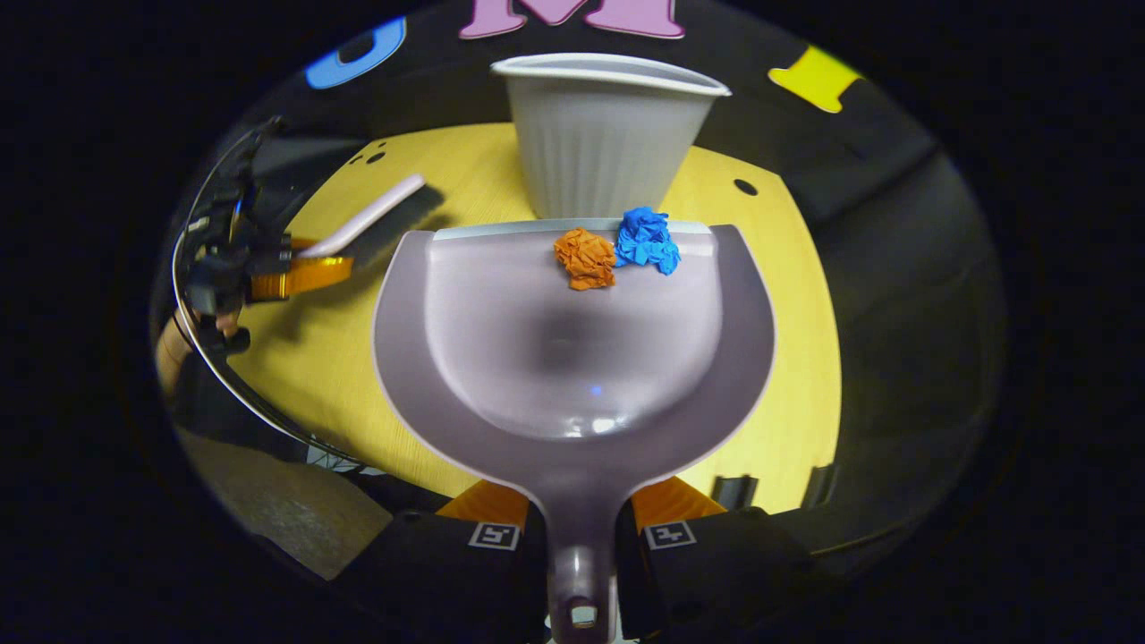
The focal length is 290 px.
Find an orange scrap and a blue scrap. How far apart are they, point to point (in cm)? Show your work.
Orange scrap: pixel (582, 249), depth ≈ 15.8 cm
Blue scrap: pixel (646, 247), depth ≈ 15.9 cm
Gap across the image ≈ 3.8 cm
Depth gap = 15.9 − 15.8 = 0.1 cm
Total distance = √(gap across the image² + depth gap²) = √(3.8² + 0.1²) = 3.8 cm
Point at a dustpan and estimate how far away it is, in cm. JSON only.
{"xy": [570, 390], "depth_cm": 15.1}
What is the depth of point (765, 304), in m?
0.128
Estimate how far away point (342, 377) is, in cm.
25.2
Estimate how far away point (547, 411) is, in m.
0.147
